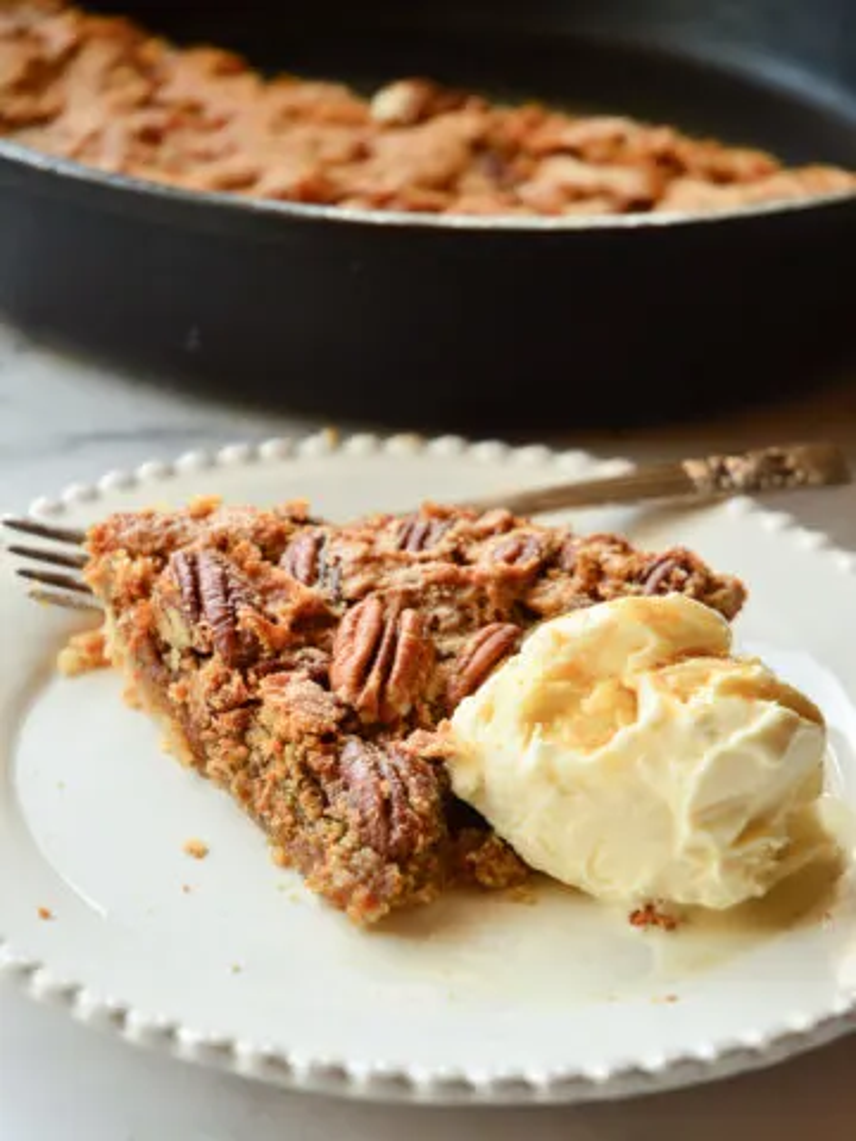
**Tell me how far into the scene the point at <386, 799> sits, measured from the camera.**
0.530 m.

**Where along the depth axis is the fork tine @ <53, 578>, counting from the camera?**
0.613 m.

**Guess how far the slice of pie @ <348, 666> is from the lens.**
0.554 m.

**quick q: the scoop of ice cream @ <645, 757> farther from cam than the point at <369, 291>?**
No.

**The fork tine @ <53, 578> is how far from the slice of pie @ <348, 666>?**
0.090 m.

